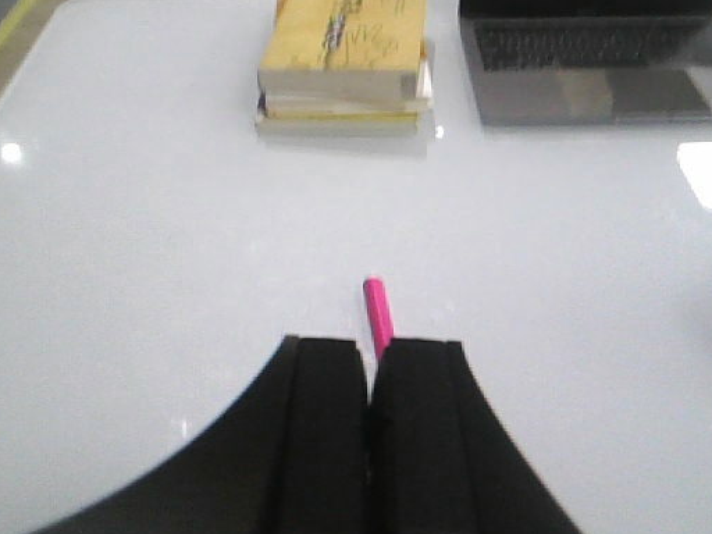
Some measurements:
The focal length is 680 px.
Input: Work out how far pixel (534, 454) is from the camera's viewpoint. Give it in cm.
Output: 41.8 centimeters
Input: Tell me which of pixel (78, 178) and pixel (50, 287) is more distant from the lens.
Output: Pixel (78, 178)
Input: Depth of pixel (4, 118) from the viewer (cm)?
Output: 65.3 centimeters
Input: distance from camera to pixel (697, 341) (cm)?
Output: 47.1 centimeters
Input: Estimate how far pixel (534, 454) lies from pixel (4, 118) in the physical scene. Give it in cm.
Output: 56.0 centimeters
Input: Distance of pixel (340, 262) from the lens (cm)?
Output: 52.5 centimeters
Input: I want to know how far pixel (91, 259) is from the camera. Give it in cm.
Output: 53.4 centimeters
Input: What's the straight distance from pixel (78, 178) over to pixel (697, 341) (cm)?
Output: 50.8 centimeters
